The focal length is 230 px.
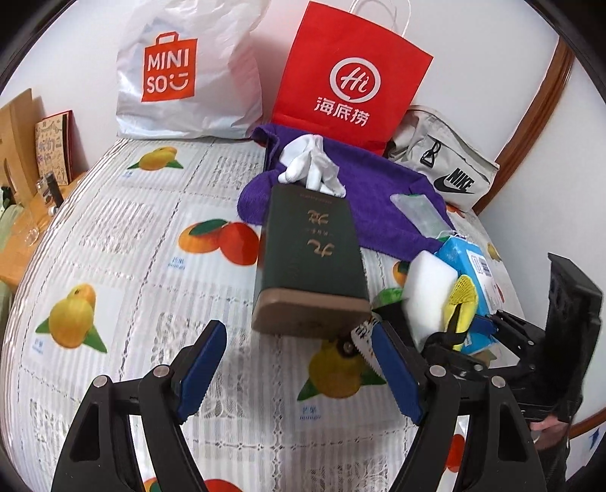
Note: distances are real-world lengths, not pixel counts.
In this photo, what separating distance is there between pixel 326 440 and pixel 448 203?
1.886ft

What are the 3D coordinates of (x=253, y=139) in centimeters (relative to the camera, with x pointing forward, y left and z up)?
(35.3, 7.8, 21.1)

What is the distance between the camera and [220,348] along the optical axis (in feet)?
0.335

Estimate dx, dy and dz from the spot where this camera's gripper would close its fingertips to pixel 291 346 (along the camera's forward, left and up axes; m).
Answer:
(0.055, 0.007, -0.035)

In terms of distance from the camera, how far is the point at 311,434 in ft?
0.475

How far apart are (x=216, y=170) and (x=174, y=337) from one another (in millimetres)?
223

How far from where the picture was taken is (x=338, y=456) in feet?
0.453

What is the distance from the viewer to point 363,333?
20.4 cm

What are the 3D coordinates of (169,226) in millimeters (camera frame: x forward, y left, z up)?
(213, 136, 38)

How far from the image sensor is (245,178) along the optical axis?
28.8cm

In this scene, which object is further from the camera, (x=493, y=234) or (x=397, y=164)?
(x=493, y=234)

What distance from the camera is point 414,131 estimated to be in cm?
38.5

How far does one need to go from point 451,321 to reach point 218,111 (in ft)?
1.246

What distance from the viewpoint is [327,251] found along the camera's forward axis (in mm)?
172

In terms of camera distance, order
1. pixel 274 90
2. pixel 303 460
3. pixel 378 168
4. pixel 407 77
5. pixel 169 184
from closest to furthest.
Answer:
pixel 303 460, pixel 169 184, pixel 407 77, pixel 274 90, pixel 378 168

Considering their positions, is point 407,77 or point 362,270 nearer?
point 362,270

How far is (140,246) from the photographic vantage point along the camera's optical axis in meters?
0.189

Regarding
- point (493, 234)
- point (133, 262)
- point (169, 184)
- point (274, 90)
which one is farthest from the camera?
point (493, 234)

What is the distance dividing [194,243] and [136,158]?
0.641ft

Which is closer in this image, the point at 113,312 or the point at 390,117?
the point at 113,312

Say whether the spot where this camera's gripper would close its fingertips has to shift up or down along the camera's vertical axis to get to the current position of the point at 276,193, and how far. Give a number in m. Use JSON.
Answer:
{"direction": "up", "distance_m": 0.096}

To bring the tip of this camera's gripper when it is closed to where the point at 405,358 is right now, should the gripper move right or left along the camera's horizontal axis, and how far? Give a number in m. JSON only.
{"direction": "right", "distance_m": 0.042}

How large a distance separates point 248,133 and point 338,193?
0.612ft

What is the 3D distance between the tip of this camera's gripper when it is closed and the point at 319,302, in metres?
0.023

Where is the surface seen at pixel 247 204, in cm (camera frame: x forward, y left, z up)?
(22.9, 5.3, 5.9)

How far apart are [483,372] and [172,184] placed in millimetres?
368

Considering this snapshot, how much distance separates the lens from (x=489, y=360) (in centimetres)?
24.3
